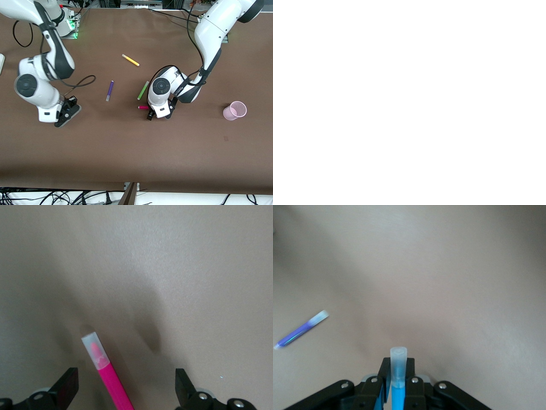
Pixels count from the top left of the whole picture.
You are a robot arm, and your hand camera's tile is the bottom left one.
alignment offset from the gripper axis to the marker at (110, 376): left: 2 centimeters; down: 1 centimeter
